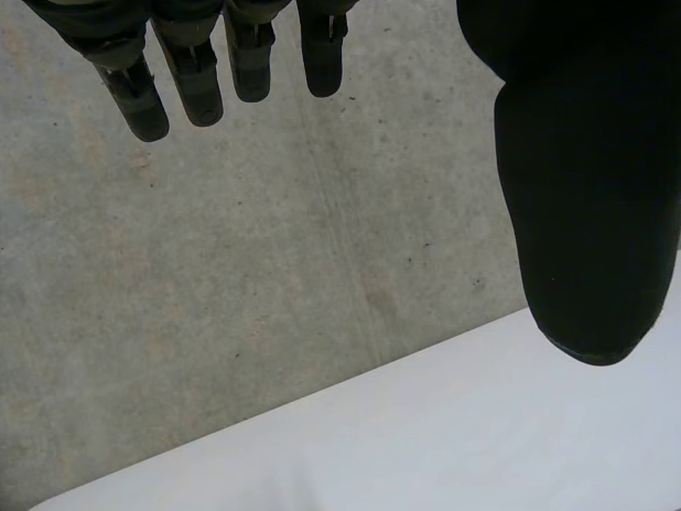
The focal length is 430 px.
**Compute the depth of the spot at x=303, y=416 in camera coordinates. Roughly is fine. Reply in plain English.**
The image puts the spot at x=303, y=416 at a depth of 614 mm.

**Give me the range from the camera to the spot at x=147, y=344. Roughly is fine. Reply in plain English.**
From the viewpoint of this photo, the spot at x=147, y=344 is 616 mm away.

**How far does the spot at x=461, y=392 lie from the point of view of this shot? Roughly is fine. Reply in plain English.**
The camera is separated from the spot at x=461, y=392 by 556 mm.

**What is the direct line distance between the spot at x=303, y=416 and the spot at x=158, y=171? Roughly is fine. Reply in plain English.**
The spot at x=158, y=171 lies at a distance from the spot at x=303, y=416 of about 405 mm.

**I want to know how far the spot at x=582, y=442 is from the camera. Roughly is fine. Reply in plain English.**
From where the picture was taken, the spot at x=582, y=442 is about 405 mm away.

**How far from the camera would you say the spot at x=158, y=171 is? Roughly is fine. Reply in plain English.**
The spot at x=158, y=171 has a depth from the camera of 607 mm.

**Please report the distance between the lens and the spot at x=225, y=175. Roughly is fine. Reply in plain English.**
From where the picture was taken, the spot at x=225, y=175 is about 631 mm away.

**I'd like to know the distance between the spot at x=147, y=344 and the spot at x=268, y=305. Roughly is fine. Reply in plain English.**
The segment joining the spot at x=147, y=344 and the spot at x=268, y=305 has a length of 180 mm.

